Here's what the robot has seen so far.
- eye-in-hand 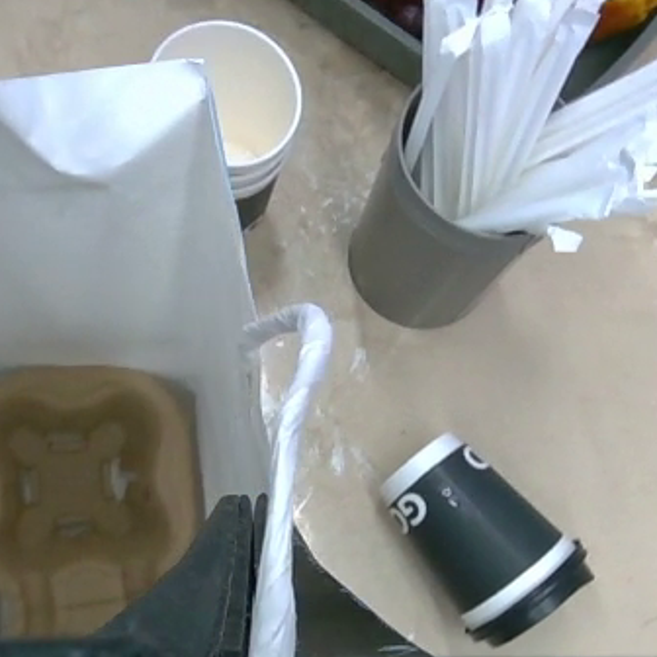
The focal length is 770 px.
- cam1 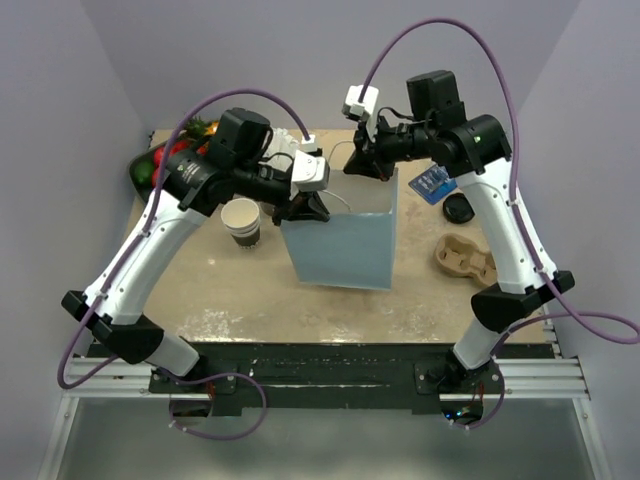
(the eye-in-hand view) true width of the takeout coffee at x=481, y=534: 71 millimeters
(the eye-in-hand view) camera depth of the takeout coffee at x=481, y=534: 455 millimeters
